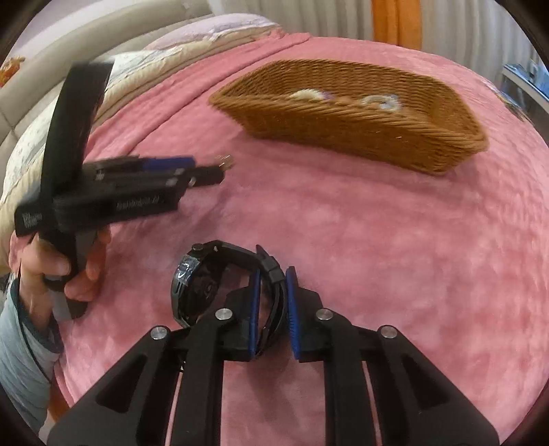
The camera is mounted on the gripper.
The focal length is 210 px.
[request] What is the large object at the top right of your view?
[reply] A brown basket
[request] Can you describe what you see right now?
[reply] A black band-like loop is at my gripper's jaws above a pink patterned surface, with a brown basket beyond it and a person's hand holding another black gripper on the left.
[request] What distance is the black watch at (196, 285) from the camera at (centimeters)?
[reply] 11.1
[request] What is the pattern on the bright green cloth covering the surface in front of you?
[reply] The covering is pink, not green; it has a faint floral-like pattern.
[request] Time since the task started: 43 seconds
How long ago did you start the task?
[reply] I started the task 43 seconds ago.
